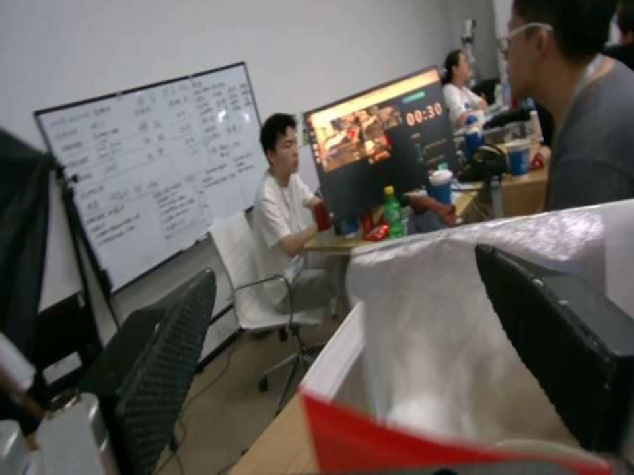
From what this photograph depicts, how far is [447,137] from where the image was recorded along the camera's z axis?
134.0 cm

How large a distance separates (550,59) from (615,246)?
564 mm

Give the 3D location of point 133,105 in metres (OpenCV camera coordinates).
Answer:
(-1.180, -0.656, 2.048)

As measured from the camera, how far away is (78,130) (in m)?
1.862

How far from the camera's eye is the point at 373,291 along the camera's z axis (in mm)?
384

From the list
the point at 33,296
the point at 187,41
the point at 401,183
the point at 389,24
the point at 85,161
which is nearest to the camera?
the point at 33,296

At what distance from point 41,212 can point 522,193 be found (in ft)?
5.248

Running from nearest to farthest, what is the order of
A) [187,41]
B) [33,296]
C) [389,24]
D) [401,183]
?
[33,296] → [401,183] → [187,41] → [389,24]

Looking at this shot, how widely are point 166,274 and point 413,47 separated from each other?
360.1 centimetres

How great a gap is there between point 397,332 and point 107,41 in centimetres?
238.9

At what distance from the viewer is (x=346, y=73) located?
3351 mm

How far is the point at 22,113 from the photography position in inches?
69.11

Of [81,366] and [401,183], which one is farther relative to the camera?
[81,366]

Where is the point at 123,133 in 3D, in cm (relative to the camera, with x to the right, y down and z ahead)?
(-122.1, -51.2, 201.0)

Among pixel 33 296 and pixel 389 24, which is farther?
pixel 389 24

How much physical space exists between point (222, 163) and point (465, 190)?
5.732 feet

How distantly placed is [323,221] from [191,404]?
150.7 cm

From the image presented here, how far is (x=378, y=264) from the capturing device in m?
0.378

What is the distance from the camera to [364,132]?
50.79 inches

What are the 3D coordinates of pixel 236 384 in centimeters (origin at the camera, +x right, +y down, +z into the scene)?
(-57.5, 76.3, 228.1)

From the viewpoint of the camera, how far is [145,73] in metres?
2.145

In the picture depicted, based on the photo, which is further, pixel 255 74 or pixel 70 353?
pixel 255 74

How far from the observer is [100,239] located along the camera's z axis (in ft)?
6.348
